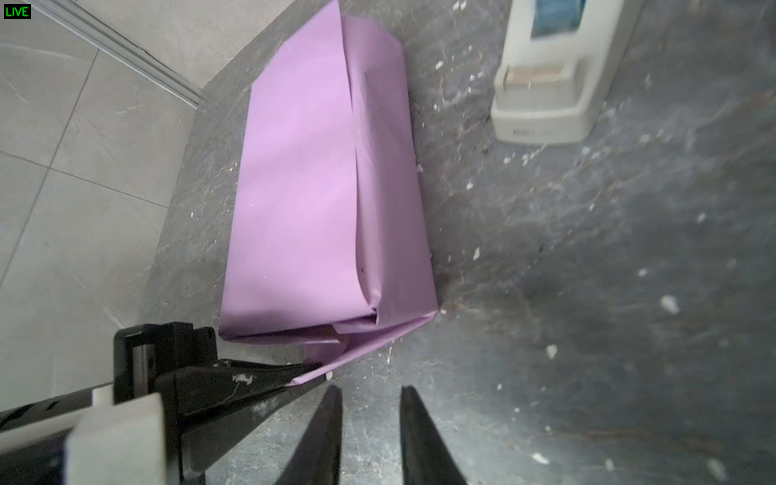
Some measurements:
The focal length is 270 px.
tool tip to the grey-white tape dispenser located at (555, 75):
15.6 cm
